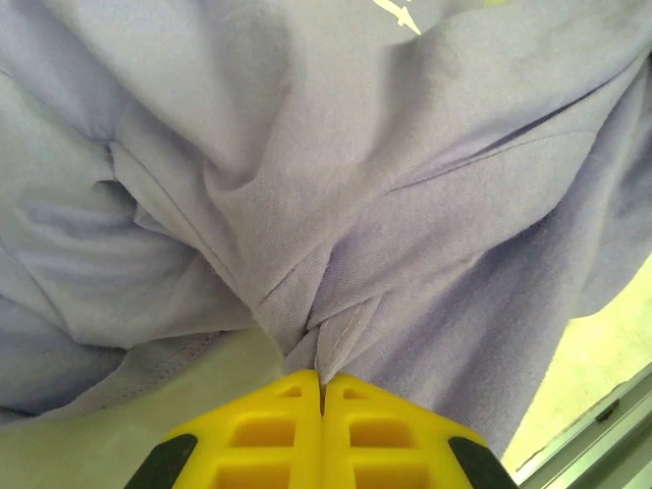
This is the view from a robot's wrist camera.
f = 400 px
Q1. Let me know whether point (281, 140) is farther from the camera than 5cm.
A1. Yep.

